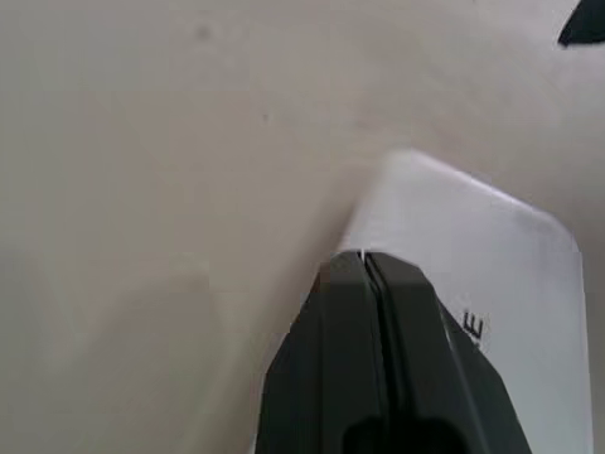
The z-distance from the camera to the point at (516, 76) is 28.8 centimeters.
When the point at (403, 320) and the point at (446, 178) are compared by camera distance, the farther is the point at (446, 178).
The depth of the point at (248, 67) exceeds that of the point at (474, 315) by 8.4 centimeters.
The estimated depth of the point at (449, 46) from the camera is 28.7 centimeters.
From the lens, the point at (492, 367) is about 6.6 centimeters away.
